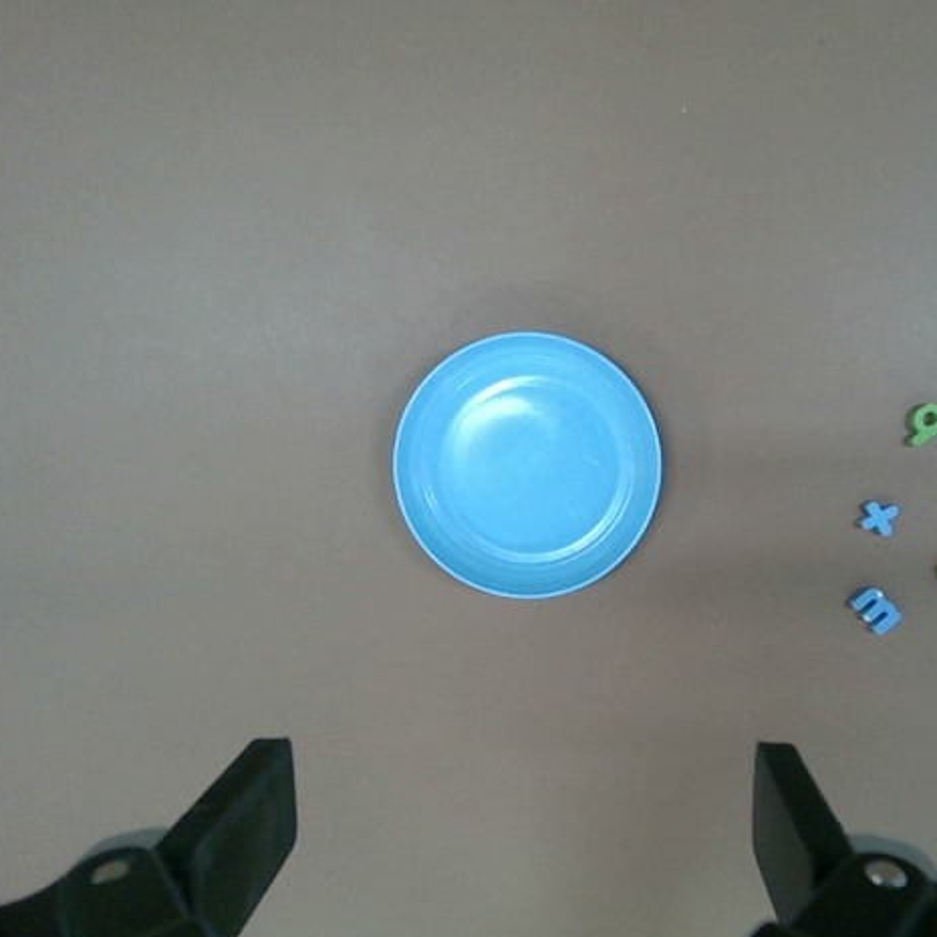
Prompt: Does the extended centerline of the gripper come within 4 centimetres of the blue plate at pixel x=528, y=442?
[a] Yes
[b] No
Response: b

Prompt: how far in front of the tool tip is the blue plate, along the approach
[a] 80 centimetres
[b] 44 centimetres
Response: b

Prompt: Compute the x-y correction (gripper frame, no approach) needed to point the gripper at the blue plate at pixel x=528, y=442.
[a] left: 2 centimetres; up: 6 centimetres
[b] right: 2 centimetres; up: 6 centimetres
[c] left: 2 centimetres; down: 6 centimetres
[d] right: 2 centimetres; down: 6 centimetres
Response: a

